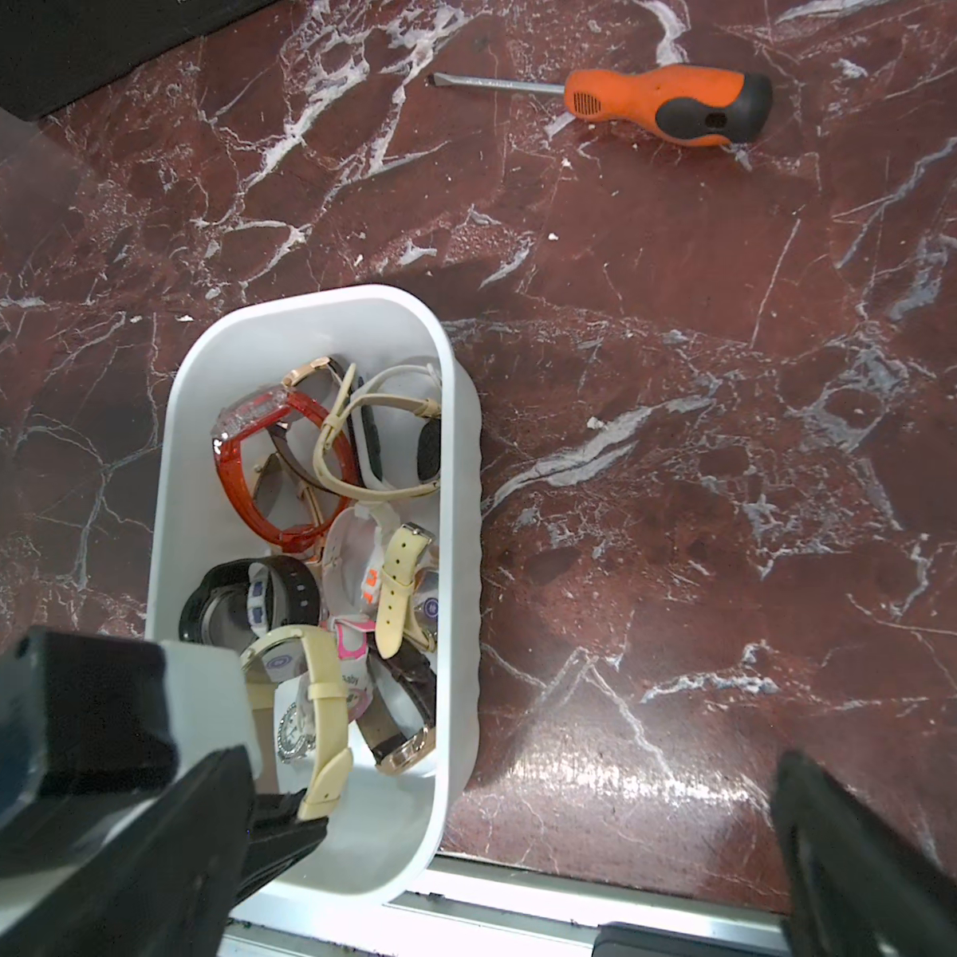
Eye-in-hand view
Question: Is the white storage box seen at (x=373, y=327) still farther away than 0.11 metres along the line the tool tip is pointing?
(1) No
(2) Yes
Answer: (2) Yes

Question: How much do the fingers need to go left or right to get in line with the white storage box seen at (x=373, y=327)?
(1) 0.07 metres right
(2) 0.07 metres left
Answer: (2) 0.07 metres left

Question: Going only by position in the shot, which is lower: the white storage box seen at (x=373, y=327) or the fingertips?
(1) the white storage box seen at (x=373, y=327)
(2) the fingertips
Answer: (2) the fingertips

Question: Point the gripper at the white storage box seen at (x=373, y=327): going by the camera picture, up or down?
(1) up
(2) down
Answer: (1) up

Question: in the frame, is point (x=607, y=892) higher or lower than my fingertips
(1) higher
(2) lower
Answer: (2) lower

